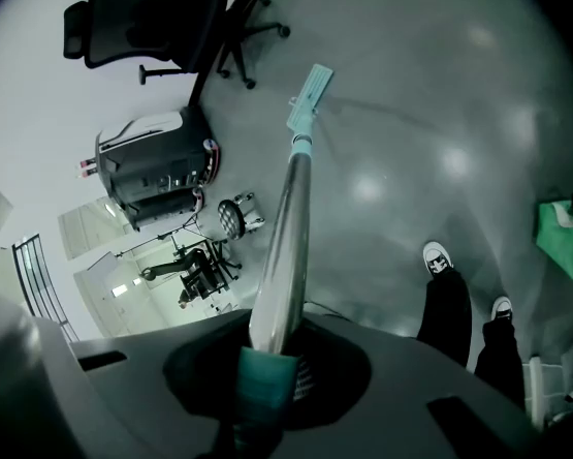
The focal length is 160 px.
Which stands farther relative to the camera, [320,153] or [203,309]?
[203,309]

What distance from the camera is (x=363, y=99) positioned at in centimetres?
49.0

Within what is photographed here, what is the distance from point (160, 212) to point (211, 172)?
0.97 m

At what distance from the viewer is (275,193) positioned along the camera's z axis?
1009 millimetres

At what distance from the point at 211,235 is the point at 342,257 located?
198.6 cm

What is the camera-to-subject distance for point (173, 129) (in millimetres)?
1007

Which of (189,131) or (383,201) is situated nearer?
(383,201)

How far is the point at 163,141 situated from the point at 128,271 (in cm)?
668.1

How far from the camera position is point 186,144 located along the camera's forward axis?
3.515 feet

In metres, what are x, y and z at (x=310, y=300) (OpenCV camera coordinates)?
(0.197, 0.567, 1.189)

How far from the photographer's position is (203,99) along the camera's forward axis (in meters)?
1.13

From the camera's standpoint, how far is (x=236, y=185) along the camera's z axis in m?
1.27

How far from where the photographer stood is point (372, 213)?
2.170ft

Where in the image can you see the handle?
(287,235)

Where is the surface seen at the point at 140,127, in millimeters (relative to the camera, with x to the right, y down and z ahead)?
(-1181, -854, 826)

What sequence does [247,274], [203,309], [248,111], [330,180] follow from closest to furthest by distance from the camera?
[330,180] < [248,111] < [247,274] < [203,309]

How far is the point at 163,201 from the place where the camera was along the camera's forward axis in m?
1.58

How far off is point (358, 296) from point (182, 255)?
2.48m
